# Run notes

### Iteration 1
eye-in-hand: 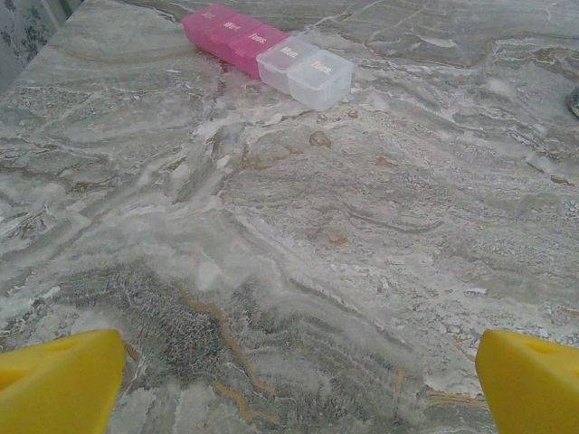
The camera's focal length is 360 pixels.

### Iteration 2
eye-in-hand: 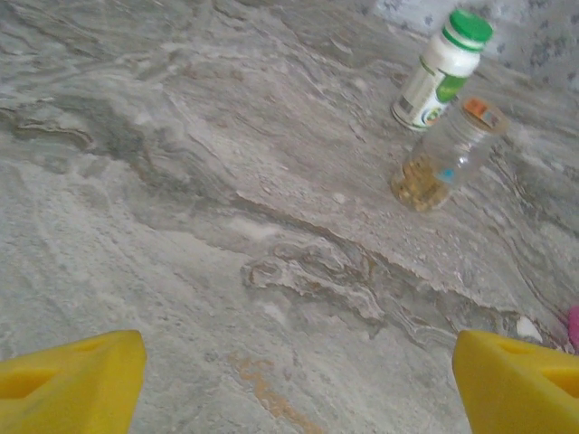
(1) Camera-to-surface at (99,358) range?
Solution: 75 mm

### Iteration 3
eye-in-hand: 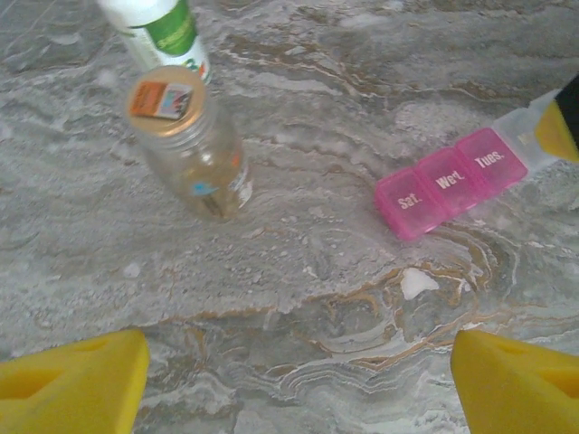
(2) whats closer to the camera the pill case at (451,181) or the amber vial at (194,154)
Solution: The amber vial
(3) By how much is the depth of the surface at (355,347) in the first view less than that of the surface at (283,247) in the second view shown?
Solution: 115 mm
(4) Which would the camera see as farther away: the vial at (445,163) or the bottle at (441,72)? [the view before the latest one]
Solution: The bottle

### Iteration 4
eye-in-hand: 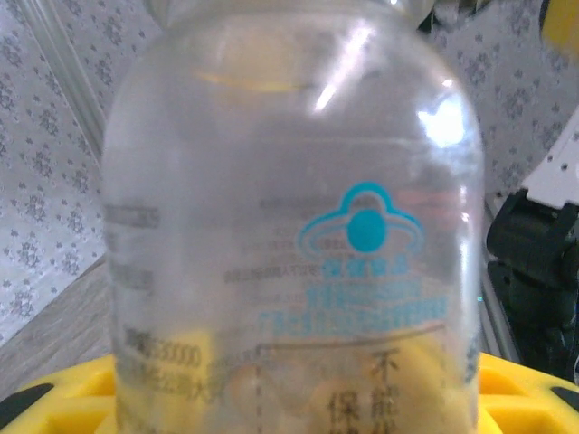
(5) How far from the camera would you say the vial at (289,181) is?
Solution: 53 mm
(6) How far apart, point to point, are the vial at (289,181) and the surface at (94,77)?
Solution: 830 mm
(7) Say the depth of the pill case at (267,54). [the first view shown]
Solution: 242 mm
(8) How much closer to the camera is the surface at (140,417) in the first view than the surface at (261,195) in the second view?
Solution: 149 mm
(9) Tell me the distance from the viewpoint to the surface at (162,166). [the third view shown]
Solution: 175 mm
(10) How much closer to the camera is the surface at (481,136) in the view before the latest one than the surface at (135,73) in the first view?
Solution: 55 mm
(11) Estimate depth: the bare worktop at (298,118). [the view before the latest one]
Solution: 263 mm
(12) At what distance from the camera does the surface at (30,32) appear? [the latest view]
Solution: 669 mm
